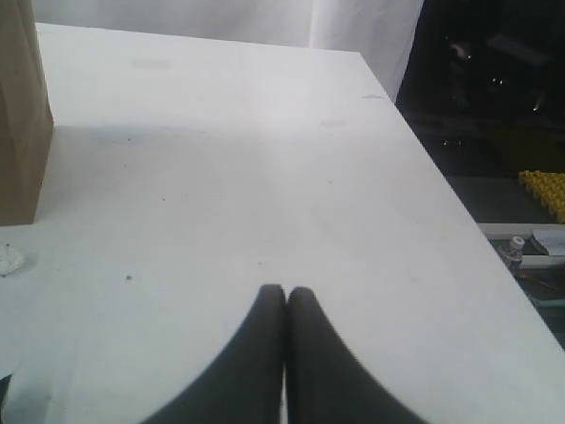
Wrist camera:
the depth at point (207, 170)? Reply in plain English. From where the picture was taken, point (207, 170) is about 0.424 metres away.
Is the separation between point (328, 255) and the camera under 0.9 metres? Yes.
How far does point (158, 145) lie from the point of view of this shot? Reply in plain English. The distance between the lens and point (158, 145) is 0.446 metres.
From the camera, how far is point (303, 420)? Reply in plain English. From where the picture was taken, point (303, 420) is about 0.066 metres away.
Let me know the depth of point (387, 107). Reply in plain English. From the viewpoint of this photo, point (387, 107) is 0.574 metres away.
